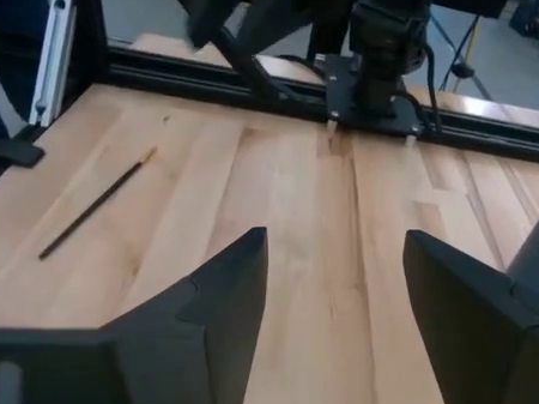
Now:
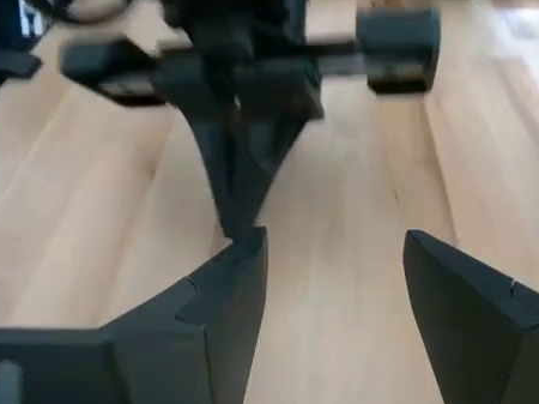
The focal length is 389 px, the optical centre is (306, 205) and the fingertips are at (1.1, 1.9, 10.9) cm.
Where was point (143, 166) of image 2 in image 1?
[127, 261]
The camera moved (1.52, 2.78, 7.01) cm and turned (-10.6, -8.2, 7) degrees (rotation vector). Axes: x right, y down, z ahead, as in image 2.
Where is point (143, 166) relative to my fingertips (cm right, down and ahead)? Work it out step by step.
Same point in image 1: (127, 261)
Lens distortion: small
Corrected for the turn = (127, 261) rotated by (10.6, 8.2, -7) degrees = (196, 204)
Shift in x = 196 - 143 = 53 px
Pixels from centre = 196 - 306 = -110 px
Depth = (focal length · move right - pixels from centre · move ahead) / shift = (389 · 1.52 - (-110) · 7.01) / 53 = (591.28 - (-771.1)) / 53 = 1362.38 / 53 = 25.7 cm
Right of the camera = (x - centre x) · depth / focal length = (143 - 306) · 25.7 / 389 = -10.8 cm
Down from the camera = (y - centre y) · depth / focal length = (166 - 205) · 25.7 / 389 = -2.6 cm
From the fingertips = (right, down, depth) - fingertips = (-10.8, -2.6, 25.7) - (1.1, 1.9, 10.9) = (-11.9, -4.5, 14.8) cm
Between the fingers? no
